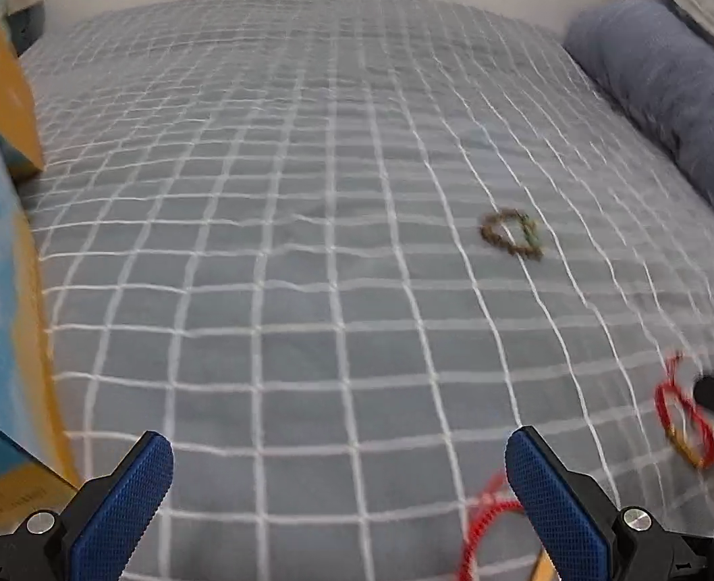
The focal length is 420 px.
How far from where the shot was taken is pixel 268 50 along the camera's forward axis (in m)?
0.671

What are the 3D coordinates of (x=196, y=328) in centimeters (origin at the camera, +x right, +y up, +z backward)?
(-9.7, -2.2, -23.6)

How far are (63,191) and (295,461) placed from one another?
14.14 inches

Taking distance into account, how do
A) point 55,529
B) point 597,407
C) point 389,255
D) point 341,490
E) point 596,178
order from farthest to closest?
point 596,178
point 389,255
point 597,407
point 341,490
point 55,529

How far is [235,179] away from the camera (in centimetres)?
35.5

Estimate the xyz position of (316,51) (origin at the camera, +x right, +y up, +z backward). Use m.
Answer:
(-0.068, 0.442, -0.673)

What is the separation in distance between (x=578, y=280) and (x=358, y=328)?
7.51 inches

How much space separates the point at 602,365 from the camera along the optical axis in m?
0.247

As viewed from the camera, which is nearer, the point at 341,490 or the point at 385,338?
the point at 341,490

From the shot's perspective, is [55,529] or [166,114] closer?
[55,529]

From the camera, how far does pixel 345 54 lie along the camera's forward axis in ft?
2.200

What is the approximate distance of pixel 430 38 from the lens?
76.6cm

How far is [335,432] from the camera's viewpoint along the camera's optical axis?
205mm

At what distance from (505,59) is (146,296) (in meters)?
0.865

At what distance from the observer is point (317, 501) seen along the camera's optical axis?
0.179 meters

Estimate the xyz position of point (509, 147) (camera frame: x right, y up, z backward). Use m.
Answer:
(0.191, 0.181, -0.475)

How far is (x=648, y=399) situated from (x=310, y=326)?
0.785ft

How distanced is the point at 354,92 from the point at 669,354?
497 millimetres

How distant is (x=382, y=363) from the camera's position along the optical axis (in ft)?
0.764

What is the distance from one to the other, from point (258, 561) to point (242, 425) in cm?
7.1

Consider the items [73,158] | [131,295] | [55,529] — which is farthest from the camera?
[73,158]

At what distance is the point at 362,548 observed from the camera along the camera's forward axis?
0.165m

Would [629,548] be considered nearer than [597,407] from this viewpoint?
Yes
